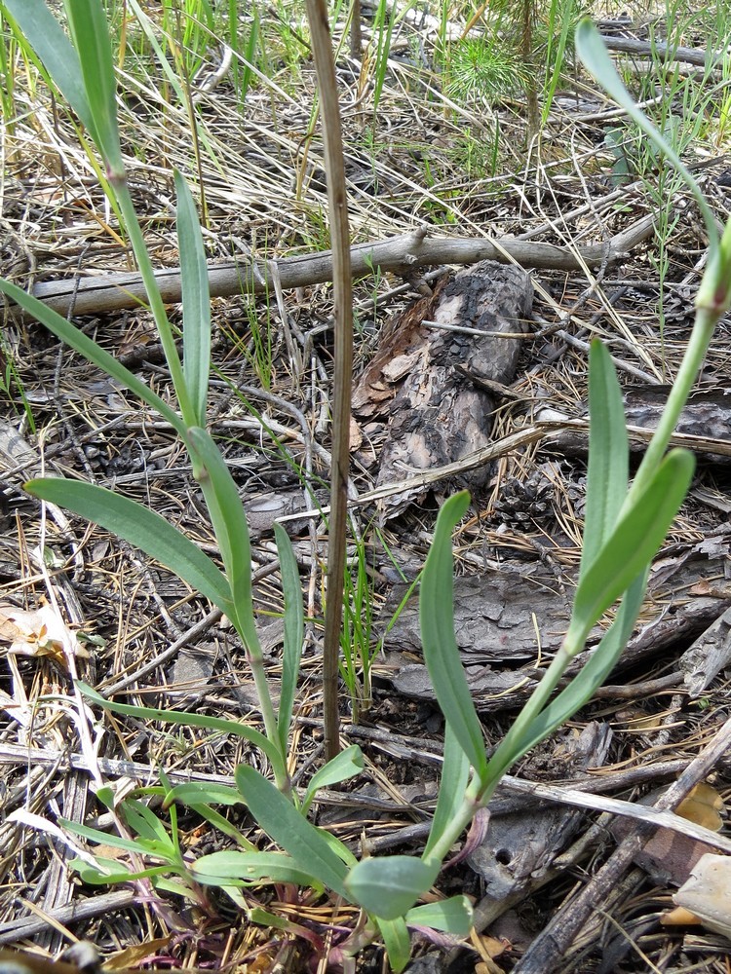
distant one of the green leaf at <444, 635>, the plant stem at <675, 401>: the green leaf
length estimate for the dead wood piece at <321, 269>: 13 inches
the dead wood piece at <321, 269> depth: 21 inches
